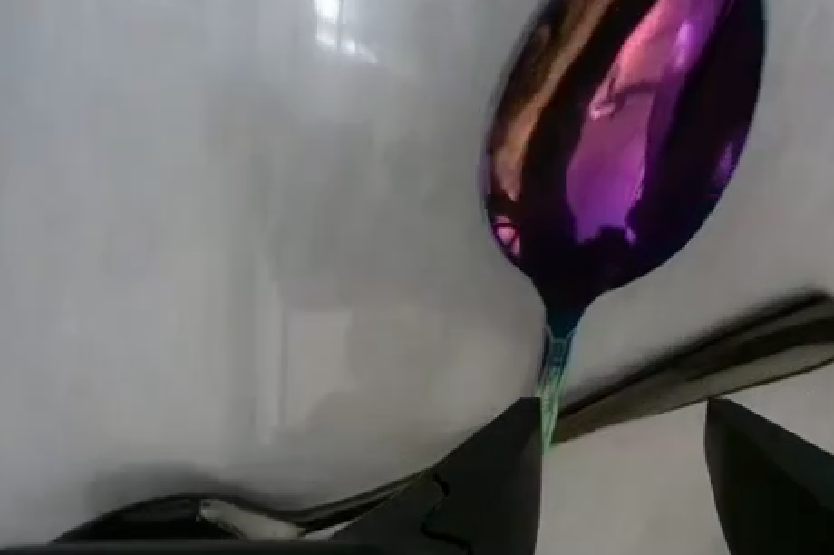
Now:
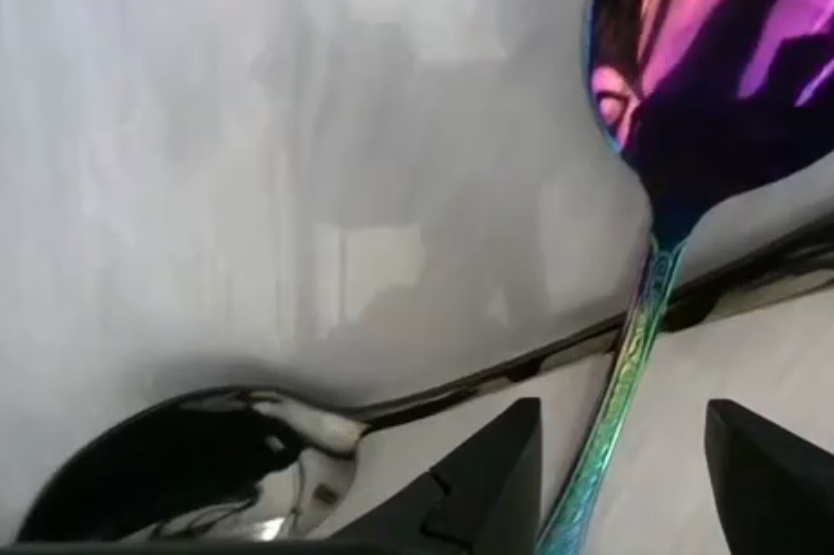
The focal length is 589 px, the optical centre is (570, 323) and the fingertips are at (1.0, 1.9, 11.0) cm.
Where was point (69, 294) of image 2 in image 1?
[40, 398]
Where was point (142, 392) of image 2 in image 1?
[90, 503]
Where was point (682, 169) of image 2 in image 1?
[566, 268]
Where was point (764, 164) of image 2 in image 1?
[626, 264]
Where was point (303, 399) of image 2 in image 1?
[246, 505]
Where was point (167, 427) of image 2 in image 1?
[116, 532]
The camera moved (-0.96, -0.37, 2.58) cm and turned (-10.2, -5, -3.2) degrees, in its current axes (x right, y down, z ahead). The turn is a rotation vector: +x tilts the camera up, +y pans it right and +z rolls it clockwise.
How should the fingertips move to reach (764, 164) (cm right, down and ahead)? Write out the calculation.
Match in image 1: (626, 264)
Lens distortion: small
With the camera's turn undone = (626, 264) rotated by (10.2, 5, 3.2) degrees = (688, 158)
Disparity in x = 688 − 764 = -76 px
Pixels from centre = 688 − 570 = 118 px
Depth = (focal length × move right − pixels from centre × move ahead) / disparity = (589 × (-0.96) − 118 × 2.58) / (-76) = (-565.44 − 304.44) / (-76) = -869.88 / (-76) = 11.4 cm
Right of the camera = (x − centre x) × depth / focal length = (764 − 570) × 11.4 / 589 = 3.8 cm
Down from the camera = (y − centre y) × depth / focal length = (164 − 323) × 11.4 / 589 = -3.1 cm
Offset = (right, down, depth) − fingertips = (3.8, -3.1, 11.4) − (1.0, 1.9, 11.0) = (2.8, -5.0, 0.4) cm
Is that point where the fingertips would close? no
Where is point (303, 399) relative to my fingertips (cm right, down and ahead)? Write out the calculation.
Match in image 1: (246, 505)
Lens distortion: small
With the camera's turn undone = (246, 505) rotated by (10.2, 5, 3.2) degrees = (314, 375)
Disparity in y = 375 − 399 = -24 px
Pixels from centre = 375 − 323 = 52 px
Depth = (focal length × move down − pixels from centre × move ahead) / disparity = (589 × (-0.37) − 52 × 2.58) / (-24) = (-217.93 − 134.16) / (-24) = -352.09 / (-24) = 14.7 cm
Right of the camera = (x − centre x) × depth / focal length = (303 − 570) × 14.7 / 589 = -6.7 cm
Down from the camera = (y − centre y) × depth / focal length = (399 − 323) × 14.7 / 589 = 1.9 cm
Offset = (right, down, depth) − fingertips = (-6.7, 1.9, 14.7) − (1.0, 1.9, 11.0) = (-7.7, 0.0, 3.7) cm
Is that point where the fingertips would close? no
